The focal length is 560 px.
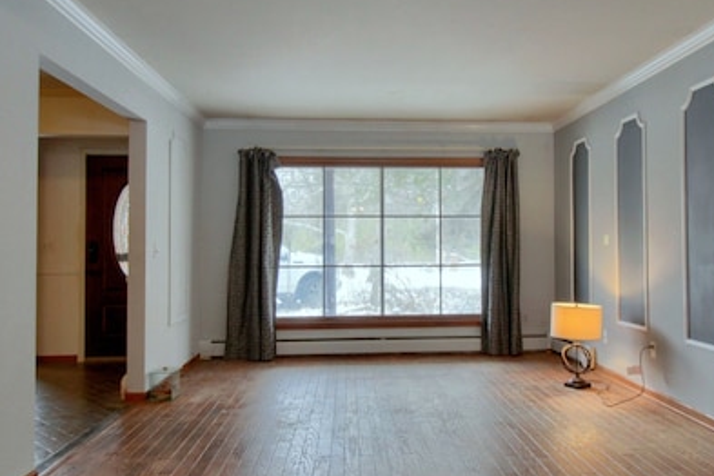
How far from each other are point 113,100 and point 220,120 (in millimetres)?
2251

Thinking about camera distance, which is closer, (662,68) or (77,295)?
(662,68)

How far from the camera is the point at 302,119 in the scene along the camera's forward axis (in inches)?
240

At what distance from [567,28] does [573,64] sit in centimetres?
77

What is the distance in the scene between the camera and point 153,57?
423 cm

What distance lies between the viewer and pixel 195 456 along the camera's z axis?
3197 mm

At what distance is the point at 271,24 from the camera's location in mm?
3553

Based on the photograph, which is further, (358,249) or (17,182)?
(358,249)

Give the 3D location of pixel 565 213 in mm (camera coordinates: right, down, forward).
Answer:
(2245, -261, 5894)

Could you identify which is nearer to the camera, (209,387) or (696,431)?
(696,431)

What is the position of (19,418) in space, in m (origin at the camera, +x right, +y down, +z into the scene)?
(-1.62, 0.87, 2.80)

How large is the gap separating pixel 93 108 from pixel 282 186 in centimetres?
194

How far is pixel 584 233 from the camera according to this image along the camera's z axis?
546cm

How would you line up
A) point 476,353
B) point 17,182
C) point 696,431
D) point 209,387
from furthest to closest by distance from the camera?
point 476,353, point 209,387, point 696,431, point 17,182

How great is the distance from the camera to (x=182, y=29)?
3.70m

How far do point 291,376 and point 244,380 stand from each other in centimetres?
42

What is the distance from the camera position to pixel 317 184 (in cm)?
627

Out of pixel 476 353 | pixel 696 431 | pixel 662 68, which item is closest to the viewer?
pixel 696 431

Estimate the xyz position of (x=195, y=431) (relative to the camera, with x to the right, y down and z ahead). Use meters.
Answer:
(-1.02, 1.24, 3.64)

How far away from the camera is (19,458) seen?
2.80 m

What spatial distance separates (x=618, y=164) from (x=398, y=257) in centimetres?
252

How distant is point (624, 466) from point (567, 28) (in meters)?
2.64

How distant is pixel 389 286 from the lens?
20.6 feet
